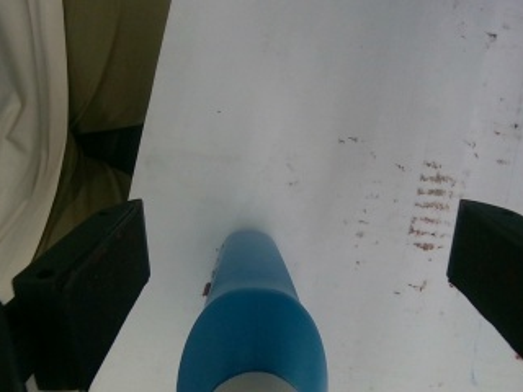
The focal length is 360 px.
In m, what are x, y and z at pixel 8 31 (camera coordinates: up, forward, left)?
(0.140, 0.302, 0.215)

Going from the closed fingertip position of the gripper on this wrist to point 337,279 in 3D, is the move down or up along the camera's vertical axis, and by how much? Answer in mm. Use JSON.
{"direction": "down", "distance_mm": 62}

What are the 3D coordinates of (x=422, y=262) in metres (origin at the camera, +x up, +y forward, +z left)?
(-0.054, 0.290, -0.132)

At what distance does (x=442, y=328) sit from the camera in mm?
292

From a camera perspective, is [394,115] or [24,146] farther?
[24,146]

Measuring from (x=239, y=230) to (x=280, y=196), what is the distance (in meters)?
0.042

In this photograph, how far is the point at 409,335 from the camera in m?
0.291

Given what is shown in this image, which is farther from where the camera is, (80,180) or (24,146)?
(80,180)

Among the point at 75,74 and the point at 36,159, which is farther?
the point at 75,74

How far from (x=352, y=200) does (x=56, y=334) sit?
9.82 inches

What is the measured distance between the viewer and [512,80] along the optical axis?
0.949ft

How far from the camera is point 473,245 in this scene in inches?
3.50

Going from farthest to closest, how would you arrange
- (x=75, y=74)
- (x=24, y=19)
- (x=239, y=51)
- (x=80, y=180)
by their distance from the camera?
(x=80, y=180)
(x=75, y=74)
(x=24, y=19)
(x=239, y=51)

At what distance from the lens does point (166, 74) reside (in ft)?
0.913

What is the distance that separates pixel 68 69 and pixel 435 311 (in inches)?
15.82

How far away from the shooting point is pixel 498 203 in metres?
0.291

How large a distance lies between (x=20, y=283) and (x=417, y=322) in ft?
0.983

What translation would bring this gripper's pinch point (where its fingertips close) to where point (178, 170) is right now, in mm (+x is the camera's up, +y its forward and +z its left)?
(26, 168, 74)

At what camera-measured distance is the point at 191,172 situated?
0.921 feet

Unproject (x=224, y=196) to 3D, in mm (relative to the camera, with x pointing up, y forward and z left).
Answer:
(-1, 282, 29)

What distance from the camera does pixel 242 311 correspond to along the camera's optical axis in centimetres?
12.0

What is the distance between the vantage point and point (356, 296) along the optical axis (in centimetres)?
28.8

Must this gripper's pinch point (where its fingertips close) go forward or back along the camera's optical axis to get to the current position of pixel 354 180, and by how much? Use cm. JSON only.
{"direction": "forward", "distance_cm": 17.4}

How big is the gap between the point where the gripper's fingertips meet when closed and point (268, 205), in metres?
0.172

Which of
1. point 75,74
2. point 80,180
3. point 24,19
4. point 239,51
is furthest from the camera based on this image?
point 80,180

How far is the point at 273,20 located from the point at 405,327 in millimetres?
271

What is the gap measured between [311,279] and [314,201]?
2.49 inches
